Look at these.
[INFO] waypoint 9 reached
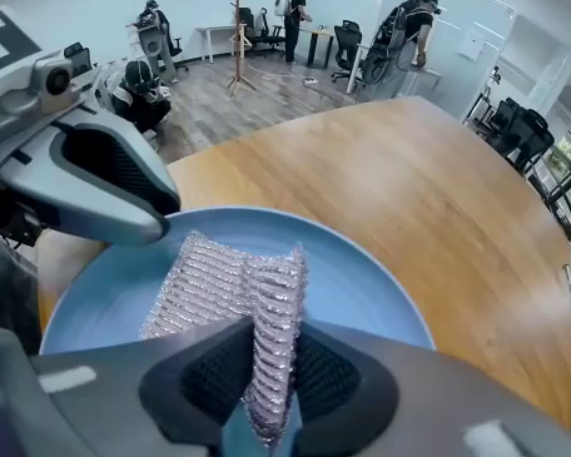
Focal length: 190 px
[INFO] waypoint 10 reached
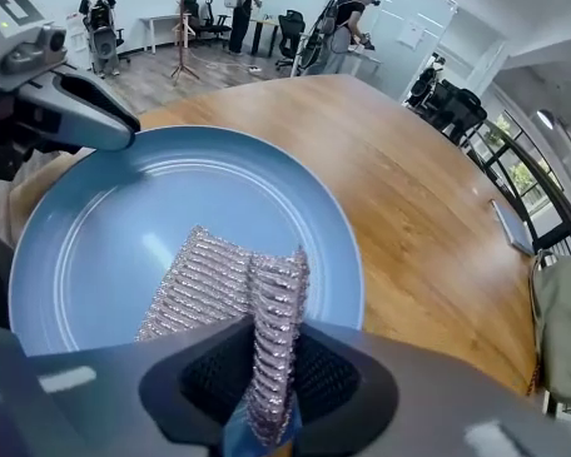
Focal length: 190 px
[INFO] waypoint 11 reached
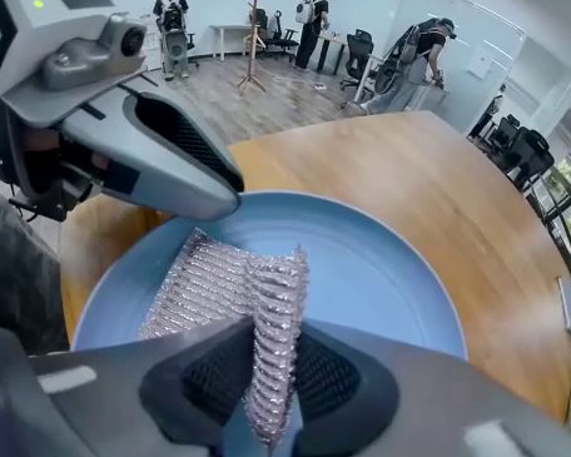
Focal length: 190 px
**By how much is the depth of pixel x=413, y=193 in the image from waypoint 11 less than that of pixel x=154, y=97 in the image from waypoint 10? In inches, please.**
49.6 in

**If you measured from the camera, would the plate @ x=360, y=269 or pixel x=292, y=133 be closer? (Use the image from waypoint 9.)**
the plate @ x=360, y=269

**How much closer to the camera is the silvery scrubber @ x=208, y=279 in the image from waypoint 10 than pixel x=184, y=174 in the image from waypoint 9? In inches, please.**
2.7 in

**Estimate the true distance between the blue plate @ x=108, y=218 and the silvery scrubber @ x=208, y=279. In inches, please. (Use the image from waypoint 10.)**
4.1 in

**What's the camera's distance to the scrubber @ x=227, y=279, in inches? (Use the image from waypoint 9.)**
4.8 in

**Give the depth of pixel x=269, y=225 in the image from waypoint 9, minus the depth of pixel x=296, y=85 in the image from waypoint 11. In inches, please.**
-90.3 in

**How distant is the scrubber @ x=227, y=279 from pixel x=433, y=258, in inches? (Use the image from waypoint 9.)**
7.6 in

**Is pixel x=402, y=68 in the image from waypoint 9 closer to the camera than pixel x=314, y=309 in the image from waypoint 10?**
no

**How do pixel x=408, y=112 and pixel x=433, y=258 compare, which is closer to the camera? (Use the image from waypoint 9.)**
pixel x=433, y=258

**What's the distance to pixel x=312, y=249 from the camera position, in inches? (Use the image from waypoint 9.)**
5.2 in

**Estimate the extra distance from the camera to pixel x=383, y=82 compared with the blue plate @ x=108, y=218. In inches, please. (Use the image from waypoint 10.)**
100.1 in

